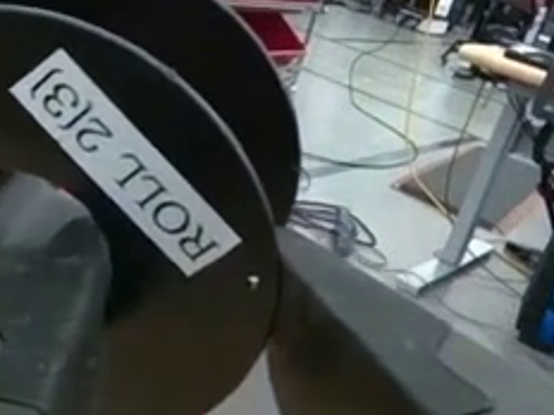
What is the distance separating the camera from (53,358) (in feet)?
0.215

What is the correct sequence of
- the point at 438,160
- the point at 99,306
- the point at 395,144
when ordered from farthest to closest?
the point at 395,144 > the point at 438,160 > the point at 99,306

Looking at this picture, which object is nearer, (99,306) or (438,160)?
(99,306)

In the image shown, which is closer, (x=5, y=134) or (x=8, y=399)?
(x=8, y=399)

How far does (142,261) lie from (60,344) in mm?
29

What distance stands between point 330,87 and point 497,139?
225.7 cm

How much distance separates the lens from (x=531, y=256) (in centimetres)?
313.5

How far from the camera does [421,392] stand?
0.225ft

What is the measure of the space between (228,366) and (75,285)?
28 millimetres

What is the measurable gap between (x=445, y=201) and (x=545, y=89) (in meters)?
1.237

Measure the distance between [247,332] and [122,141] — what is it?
0.093ft

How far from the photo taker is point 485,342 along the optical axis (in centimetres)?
241.3

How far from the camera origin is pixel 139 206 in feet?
0.304

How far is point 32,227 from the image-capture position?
0.101m

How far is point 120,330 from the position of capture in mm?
100

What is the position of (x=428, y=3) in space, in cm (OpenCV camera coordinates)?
(101.1, -140.9, 549.0)

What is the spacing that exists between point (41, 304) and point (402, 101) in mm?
4690

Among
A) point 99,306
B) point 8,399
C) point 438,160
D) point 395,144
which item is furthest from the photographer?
point 395,144

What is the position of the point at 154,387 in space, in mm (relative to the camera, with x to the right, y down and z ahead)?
(-17, 24, 103)

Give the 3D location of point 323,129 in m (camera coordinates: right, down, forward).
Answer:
(0.213, -0.394, 3.975)

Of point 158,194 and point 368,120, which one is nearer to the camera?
point 158,194

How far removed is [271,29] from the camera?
3.714 m

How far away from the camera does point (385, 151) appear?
3933 mm
